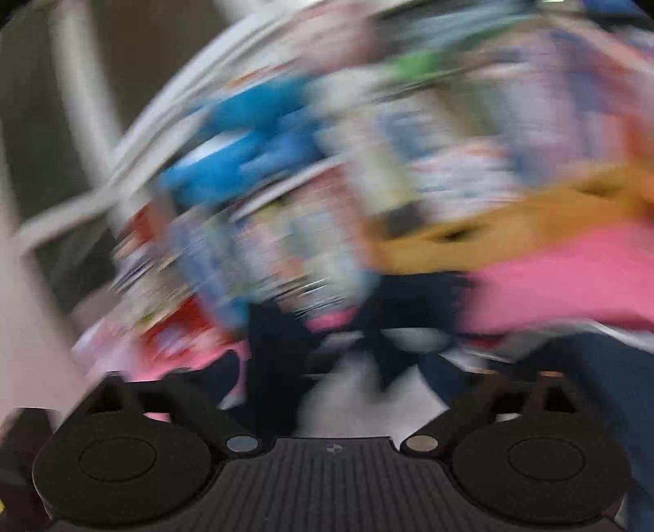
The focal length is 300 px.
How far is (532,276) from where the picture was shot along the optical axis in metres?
0.329

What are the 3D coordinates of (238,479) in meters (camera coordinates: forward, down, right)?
(0.046, 0.035, -0.017)

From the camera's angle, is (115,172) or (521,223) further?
(115,172)

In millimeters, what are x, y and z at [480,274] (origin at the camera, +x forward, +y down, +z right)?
(395, -12, 203)

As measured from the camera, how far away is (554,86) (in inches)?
11.51

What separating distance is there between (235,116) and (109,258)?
0.644m

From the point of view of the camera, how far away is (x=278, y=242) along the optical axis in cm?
54.3

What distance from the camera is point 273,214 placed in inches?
20.64

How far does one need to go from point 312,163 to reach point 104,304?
71.4 centimetres

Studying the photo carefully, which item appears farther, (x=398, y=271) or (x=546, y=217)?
(x=398, y=271)

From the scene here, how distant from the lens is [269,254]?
0.552 meters

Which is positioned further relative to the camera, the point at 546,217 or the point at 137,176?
the point at 137,176

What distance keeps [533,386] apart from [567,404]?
0.042 ft

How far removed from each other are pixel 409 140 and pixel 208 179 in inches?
13.73

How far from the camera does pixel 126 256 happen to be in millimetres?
564

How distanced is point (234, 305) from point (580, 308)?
1.753 ft

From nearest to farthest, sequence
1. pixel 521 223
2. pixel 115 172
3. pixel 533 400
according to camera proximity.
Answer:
pixel 533 400 → pixel 521 223 → pixel 115 172

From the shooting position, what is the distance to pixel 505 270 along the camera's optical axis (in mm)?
372

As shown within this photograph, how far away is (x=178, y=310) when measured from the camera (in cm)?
62.0

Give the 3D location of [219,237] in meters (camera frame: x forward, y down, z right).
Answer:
(0.545, -0.086, -0.214)

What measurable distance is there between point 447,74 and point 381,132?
147 mm

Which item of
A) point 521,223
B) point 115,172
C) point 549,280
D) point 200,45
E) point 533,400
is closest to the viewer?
point 533,400

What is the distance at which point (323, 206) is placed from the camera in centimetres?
49.4
